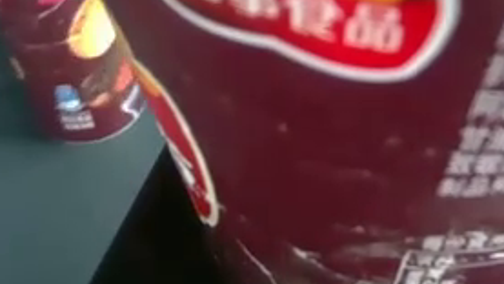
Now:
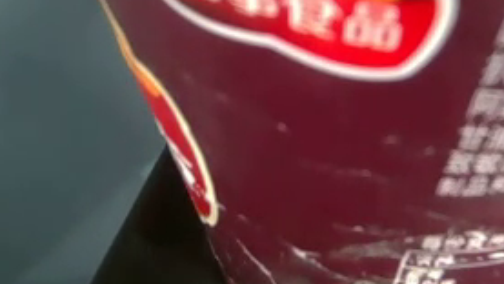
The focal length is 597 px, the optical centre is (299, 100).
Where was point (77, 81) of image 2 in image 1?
[60, 213]
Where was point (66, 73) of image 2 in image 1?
[50, 207]
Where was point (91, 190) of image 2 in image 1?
out of view
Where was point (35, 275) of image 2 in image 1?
out of view
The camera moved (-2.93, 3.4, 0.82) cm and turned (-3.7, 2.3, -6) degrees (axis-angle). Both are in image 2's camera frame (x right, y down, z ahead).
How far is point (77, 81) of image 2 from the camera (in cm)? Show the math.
In image 1: (60, 213)
Lens distortion: small
Without the rotation = (60, 213) rotated by (3.7, -2.3, 6) degrees = (25, 148)
Disparity in y = 148 − 81 = 67 px
Pixels from centre = 148 − 100 = 48 px
Depth = (focal length × move down − pixels from centre × move ahead) ÷ disparity = (597 × 3.4 − 48 × 0.82) ÷ 67 = (2029.8 − 39.36) ÷ 67 = 1990.44 ÷ 67 = 29.7 cm
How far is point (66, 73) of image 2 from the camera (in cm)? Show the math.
In image 1: (50, 207)
Lens distortion: small
Without the rotation = (50, 207) rotated by (3.7, -2.3, 6) degrees = (16, 141)
Disparity in y = 141 − 73 = 68 px
Pixels from centre = 141 − 100 = 41 px
Depth = (focal length × move down − pixels from centre × move ahead) ÷ disparity = (597 × 3.4 − 41 × 0.82) ÷ 68 = (2029.8 − 33.62) ÷ 68 = 1996.18 ÷ 68 = 29.4 cm
